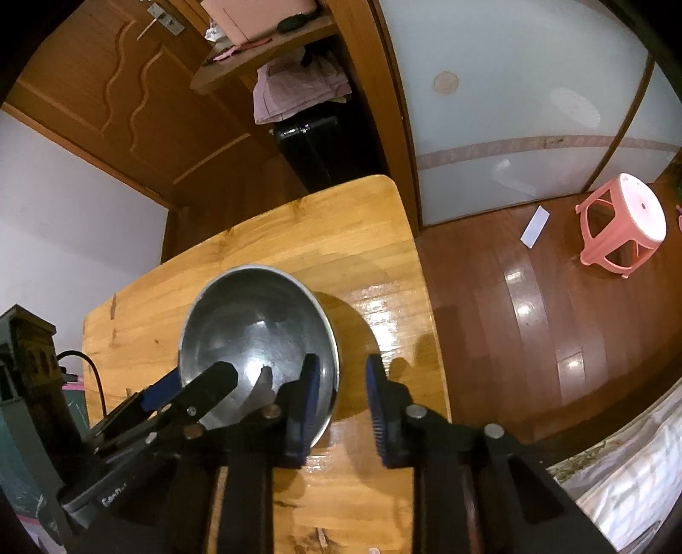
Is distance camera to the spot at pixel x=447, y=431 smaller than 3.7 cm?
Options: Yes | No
No
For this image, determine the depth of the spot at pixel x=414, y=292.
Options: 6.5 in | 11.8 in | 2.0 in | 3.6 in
6.5 in
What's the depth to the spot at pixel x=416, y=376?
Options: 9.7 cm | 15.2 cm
15.2 cm
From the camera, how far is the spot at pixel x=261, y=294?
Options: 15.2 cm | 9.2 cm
15.2 cm
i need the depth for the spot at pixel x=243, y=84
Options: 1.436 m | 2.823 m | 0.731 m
0.731 m
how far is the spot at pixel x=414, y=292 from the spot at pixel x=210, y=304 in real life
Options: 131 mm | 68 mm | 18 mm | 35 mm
131 mm
